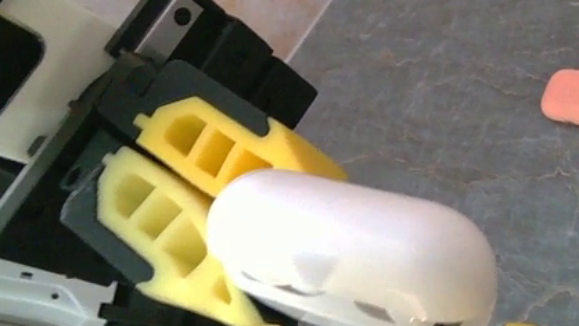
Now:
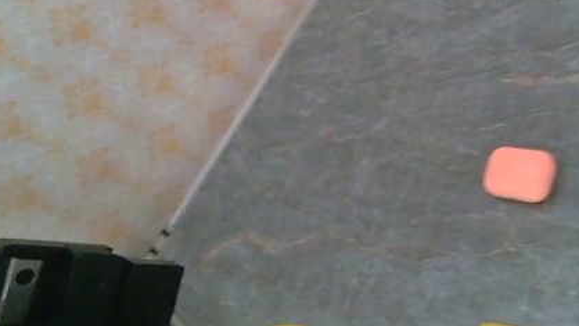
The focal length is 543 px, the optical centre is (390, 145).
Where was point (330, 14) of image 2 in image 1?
out of view
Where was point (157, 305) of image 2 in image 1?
moved
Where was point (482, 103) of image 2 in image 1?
[548, 26]
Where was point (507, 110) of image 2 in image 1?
[574, 33]
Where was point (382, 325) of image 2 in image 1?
hidden
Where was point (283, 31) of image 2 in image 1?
out of view
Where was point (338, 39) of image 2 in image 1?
out of view
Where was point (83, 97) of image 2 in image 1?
hidden
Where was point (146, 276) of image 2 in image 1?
moved
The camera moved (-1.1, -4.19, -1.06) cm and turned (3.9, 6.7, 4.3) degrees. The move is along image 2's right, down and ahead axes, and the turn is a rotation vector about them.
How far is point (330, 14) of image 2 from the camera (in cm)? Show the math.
Same point in image 1: out of view, so can't triangulate
Depth ≈ 75.0 cm
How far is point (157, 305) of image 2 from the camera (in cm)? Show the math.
Same point in image 1: it moved, so can't triangulate
Depth ≈ 22.0 cm
